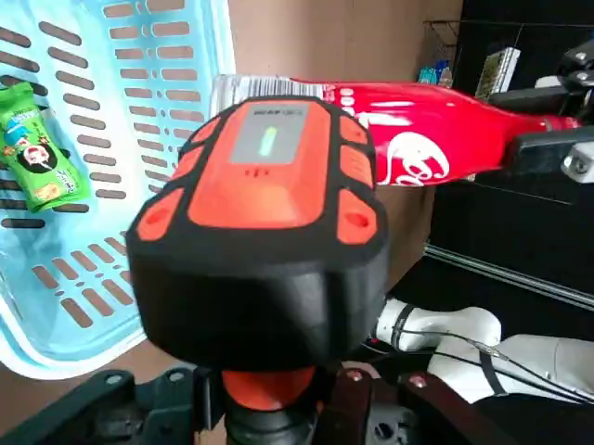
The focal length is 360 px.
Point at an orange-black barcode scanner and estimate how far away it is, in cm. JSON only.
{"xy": [258, 249], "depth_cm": 7.2}
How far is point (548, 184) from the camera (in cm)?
110.6
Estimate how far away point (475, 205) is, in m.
1.29
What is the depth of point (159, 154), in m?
0.41
